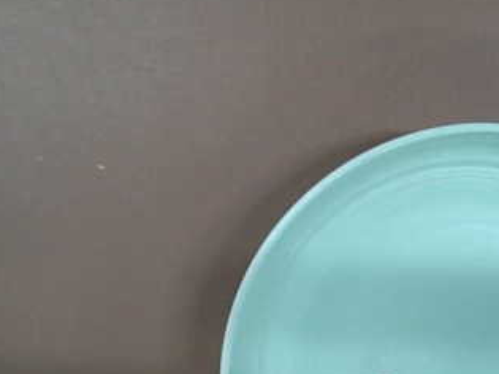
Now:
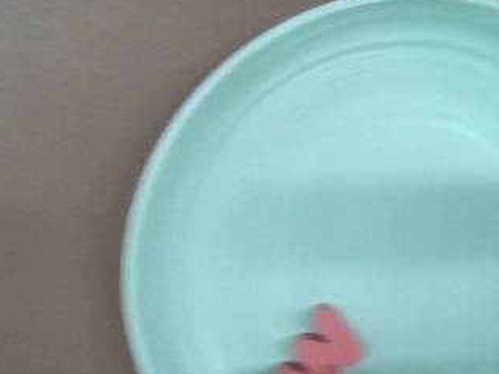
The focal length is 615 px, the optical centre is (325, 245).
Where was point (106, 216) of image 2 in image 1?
[204, 275]
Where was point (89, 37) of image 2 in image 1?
[216, 122]
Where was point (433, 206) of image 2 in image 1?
[490, 301]
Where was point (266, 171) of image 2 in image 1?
[351, 254]
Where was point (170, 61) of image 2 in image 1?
[281, 150]
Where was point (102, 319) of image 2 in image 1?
[183, 367]
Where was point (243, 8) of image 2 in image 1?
[349, 114]
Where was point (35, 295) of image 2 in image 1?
[127, 338]
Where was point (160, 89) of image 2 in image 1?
[269, 172]
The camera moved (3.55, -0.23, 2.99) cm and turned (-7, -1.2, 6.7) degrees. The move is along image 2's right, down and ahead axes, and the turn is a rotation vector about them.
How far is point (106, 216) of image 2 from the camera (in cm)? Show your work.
Same point in image 1: (204, 275)
Lens distortion: small
With the camera's turn undone = (204, 275) rotated by (7, 1.2, -6.7) degrees = (217, 213)
Shift in x = 217 - 106 = 111 px
Pixels from centre = 217 - 325 = -108 px
Depth = (focal length · move right - pixels from centre · move ahead) / shift = (615 · 3.55 - (-108) · 2.99) / 111 = (2183.25 - (-322.92)) / 111 = 2506.17 / 111 = 22.6 cm
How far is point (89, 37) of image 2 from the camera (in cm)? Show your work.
Same point in image 1: (216, 122)
Lens distortion: small
With the camera's turn undone = (216, 122) rotated by (7, 1.2, -6.7) degrees = (208, 56)
Shift in x = 208 - 89 = 119 px
Pixels from centre = 208 - 325 = -117 px
Depth = (focal length · move right - pixels from centre · move ahead) / shift = (615 · 3.55 - (-117) · 2.99) / 119 = (2183.25 - (-349.83)) / 119 = 2533.08 / 119 = 21.3 cm
